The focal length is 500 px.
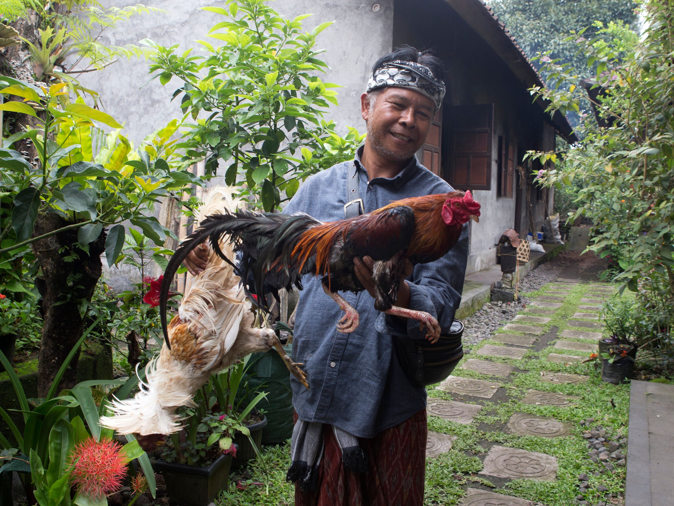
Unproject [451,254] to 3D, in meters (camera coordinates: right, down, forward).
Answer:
(0.39, 0.01, 1.68)

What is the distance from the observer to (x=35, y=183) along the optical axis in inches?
81.2

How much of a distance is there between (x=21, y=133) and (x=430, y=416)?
3.49 metres

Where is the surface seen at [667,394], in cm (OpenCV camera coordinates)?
(272, 117, 412)

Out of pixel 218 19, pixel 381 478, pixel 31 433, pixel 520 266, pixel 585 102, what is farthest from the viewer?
pixel 585 102

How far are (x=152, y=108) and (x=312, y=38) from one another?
16.4 feet

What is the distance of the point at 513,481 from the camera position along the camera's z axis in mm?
3112

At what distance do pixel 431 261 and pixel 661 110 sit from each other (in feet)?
11.6

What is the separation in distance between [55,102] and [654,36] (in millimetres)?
4370

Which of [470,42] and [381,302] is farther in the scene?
[470,42]

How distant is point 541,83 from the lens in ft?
27.6

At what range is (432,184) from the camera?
68.4 inches

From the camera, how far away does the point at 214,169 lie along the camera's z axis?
291 cm

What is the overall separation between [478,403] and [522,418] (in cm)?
42

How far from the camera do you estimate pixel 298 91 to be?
3.14 m

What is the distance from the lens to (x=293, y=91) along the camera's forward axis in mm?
3091

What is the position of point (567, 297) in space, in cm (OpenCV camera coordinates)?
(441, 86, 956)

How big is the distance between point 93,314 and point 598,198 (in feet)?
15.0

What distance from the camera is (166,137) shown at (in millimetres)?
2359

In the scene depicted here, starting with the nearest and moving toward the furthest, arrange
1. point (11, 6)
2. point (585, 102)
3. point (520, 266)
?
point (11, 6) → point (520, 266) → point (585, 102)

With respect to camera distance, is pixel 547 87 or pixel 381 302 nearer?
pixel 381 302

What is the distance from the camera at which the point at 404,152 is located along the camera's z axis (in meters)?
1.60

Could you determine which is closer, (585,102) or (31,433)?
(31,433)
